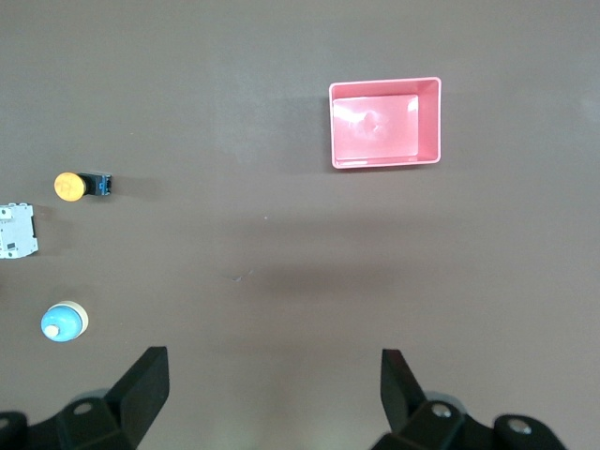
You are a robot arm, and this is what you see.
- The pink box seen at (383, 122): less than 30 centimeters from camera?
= no
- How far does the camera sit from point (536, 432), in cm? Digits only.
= 9.3
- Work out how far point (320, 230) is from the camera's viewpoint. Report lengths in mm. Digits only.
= 571
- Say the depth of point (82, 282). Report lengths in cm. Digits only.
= 58.7
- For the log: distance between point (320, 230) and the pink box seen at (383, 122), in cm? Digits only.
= 18.9
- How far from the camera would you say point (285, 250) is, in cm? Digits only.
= 57.7
